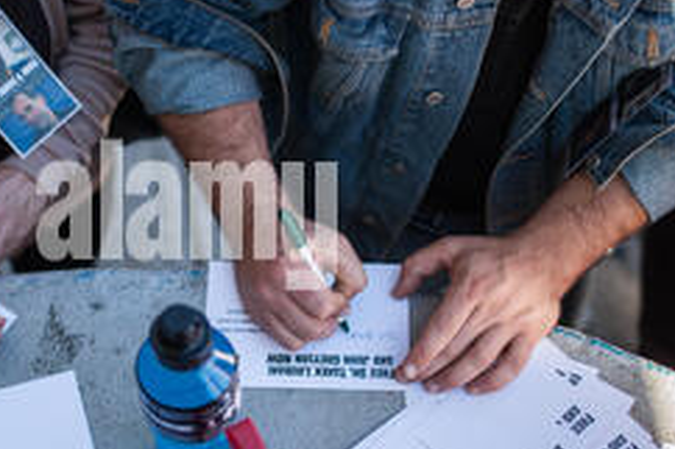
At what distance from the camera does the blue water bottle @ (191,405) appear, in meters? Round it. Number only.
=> 0.81
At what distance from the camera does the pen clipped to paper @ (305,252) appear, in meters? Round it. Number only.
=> 0.99
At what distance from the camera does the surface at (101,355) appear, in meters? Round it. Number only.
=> 1.00
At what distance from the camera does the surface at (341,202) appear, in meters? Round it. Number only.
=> 1.21
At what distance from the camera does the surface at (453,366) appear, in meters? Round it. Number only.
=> 0.96
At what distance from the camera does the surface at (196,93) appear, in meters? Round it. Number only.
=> 1.03
